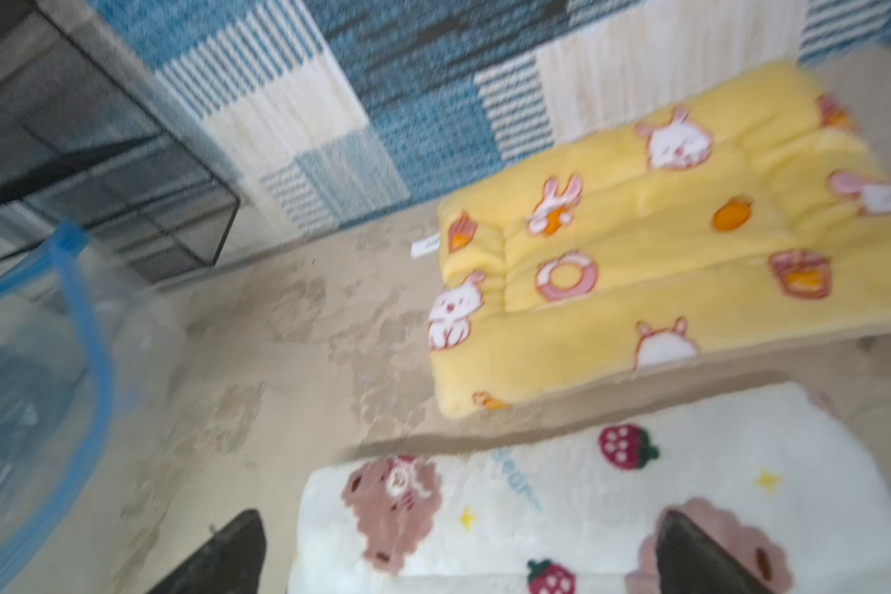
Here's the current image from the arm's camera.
**How far does the yellow plush at (722, 226) sit from the gripper fingertips?**
approximately 316mm

